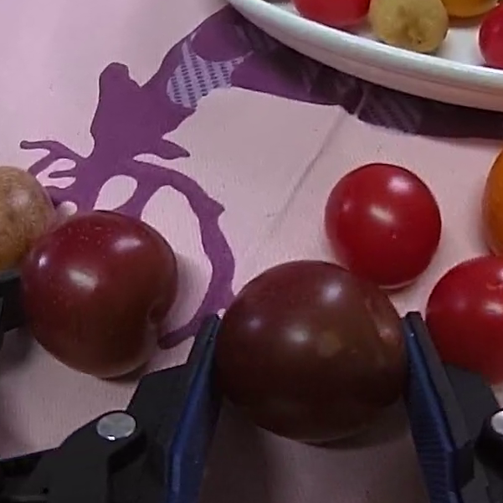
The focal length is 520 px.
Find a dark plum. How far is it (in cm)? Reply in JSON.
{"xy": [310, 351], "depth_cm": 9.4}
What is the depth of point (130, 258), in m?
0.11
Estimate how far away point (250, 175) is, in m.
0.16
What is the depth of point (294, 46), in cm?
16.4
